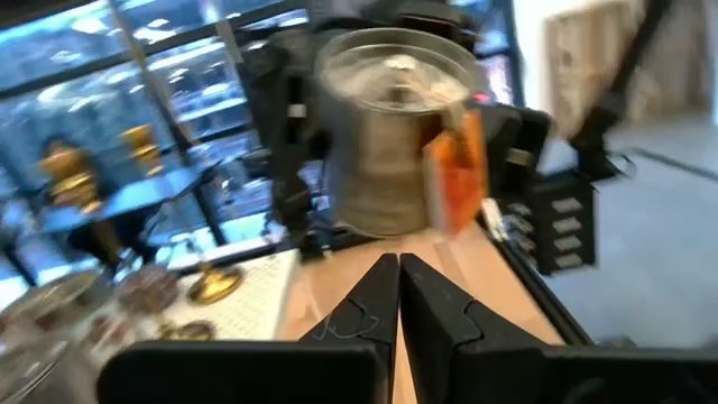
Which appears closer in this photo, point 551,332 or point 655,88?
point 551,332

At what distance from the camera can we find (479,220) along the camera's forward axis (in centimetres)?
72.5

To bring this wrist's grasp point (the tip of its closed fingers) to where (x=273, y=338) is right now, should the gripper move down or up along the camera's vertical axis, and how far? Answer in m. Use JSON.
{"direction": "down", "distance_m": 0.098}

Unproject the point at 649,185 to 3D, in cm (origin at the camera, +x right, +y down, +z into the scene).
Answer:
(183.9, -12.9, 230.5)

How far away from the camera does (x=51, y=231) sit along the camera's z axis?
2052mm

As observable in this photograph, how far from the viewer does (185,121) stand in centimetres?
342.9

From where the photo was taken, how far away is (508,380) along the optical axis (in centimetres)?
4.1

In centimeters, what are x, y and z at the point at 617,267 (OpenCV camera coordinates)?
(122.3, 29.7, 172.4)

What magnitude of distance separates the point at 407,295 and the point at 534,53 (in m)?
3.726

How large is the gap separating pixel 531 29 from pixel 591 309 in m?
2.594

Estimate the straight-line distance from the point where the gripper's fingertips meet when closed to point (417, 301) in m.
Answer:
0.029

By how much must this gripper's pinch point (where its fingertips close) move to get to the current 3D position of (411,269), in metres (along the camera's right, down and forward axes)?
(0.002, -0.003, -0.018)

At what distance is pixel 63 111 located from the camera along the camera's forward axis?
3.238m

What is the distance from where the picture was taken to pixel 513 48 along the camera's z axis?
10.475ft

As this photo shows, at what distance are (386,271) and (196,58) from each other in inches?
149.55

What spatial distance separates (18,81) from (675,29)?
5.618 m

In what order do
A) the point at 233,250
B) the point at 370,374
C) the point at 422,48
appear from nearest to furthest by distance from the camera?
the point at 370,374
the point at 422,48
the point at 233,250

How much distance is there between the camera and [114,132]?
131.26 inches

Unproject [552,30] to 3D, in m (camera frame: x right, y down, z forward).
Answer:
(1.631, -1.501, 3.087)

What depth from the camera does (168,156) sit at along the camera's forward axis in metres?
3.473

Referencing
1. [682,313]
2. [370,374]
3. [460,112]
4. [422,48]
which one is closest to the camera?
[370,374]

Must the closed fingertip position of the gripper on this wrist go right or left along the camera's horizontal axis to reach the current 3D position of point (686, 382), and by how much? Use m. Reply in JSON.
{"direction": "right", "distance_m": 0.021}

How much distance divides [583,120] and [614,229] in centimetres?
164.7

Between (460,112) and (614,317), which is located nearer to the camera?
(460,112)

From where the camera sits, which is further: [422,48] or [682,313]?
[682,313]

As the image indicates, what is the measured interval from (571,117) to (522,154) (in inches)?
142.99

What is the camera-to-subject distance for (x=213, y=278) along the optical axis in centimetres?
41.8
